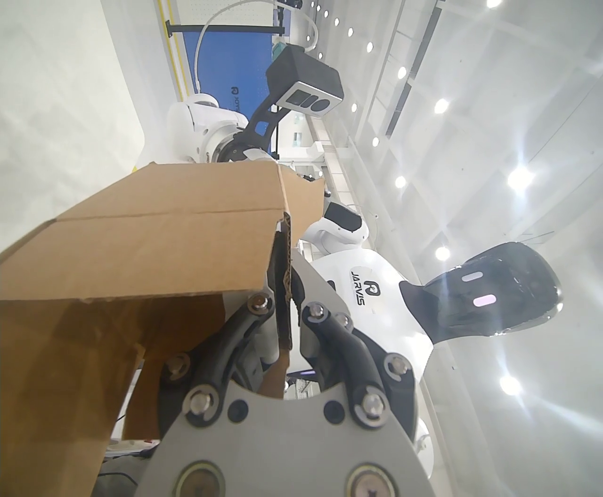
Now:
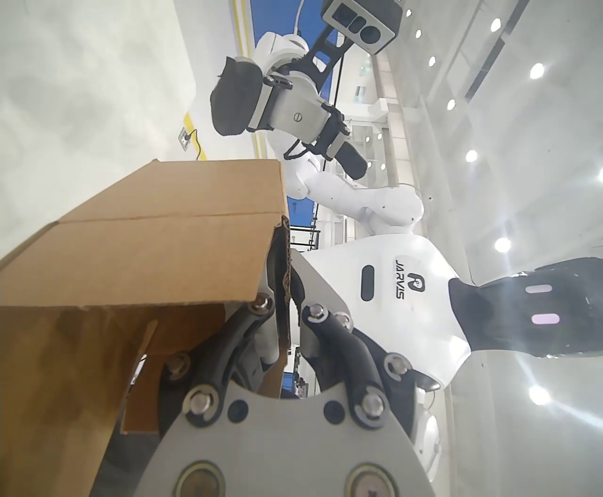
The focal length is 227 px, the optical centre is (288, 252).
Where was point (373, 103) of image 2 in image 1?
[310, 146]
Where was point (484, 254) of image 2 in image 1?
[429, 264]
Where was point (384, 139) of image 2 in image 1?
[324, 175]
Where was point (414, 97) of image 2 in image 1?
[344, 138]
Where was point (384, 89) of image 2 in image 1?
[317, 134]
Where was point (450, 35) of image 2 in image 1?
[365, 85]
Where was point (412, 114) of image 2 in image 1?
[345, 152]
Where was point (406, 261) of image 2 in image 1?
[360, 271]
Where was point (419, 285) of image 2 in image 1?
[375, 290]
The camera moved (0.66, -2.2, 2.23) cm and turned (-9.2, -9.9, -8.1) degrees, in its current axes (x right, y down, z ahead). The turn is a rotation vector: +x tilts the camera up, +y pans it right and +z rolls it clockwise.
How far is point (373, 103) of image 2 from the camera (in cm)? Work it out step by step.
Same point in image 1: (310, 146)
Lens distortion: small
Without the rotation = (310, 146) rotated by (9.2, 9.9, 8.1) degrees = (375, 100)
Shift in y = 100 − 103 = -3 px, too small to triangulate
Estimated depth ≈ 569.9 cm
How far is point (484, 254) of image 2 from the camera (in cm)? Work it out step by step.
Same point in image 1: (429, 264)
Lens distortion: too large to triangulate
Estimated depth ≈ 354.9 cm
